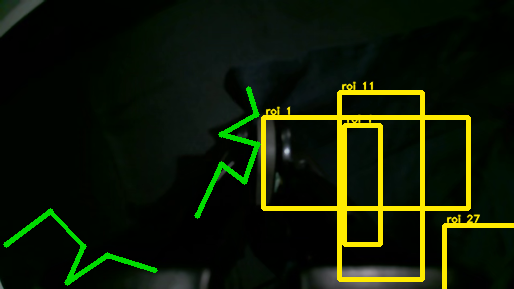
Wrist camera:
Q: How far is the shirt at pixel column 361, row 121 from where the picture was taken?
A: ~25.0 cm
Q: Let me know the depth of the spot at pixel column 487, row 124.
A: ~24.1 cm
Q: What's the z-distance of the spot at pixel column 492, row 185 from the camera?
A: ~22.3 cm
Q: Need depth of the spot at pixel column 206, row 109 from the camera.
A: ~28.0 cm
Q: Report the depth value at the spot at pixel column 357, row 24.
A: ~29.2 cm
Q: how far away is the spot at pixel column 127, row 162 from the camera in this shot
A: ~27.0 cm
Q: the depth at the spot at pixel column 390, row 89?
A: ~25.9 cm
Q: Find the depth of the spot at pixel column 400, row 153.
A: ~23.9 cm
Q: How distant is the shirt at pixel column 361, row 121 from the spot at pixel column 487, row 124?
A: ~14.0 cm
